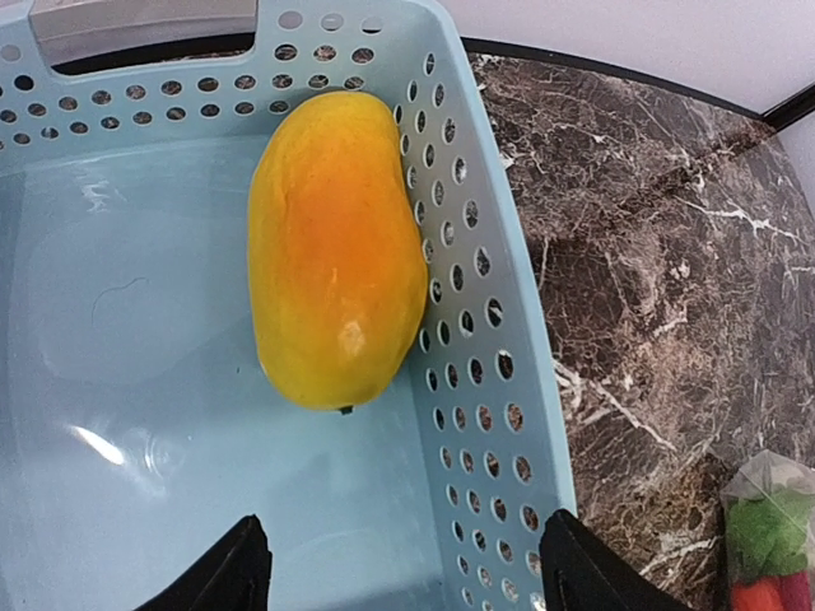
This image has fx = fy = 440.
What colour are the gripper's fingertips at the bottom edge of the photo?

The gripper's fingertips are black.

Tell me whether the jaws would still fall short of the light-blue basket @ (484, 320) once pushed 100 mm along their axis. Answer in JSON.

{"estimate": false}

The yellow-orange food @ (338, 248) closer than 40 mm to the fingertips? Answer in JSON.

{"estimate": false}

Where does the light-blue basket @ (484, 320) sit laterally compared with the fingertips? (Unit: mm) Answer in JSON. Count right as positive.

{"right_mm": 23}

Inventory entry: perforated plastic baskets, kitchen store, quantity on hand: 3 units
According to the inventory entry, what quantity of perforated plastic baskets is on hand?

3 units

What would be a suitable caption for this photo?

A gripper reaches towards a rounded, fruit-like item in a perforated plastic basket.

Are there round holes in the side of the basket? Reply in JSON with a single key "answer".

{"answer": "yes"}

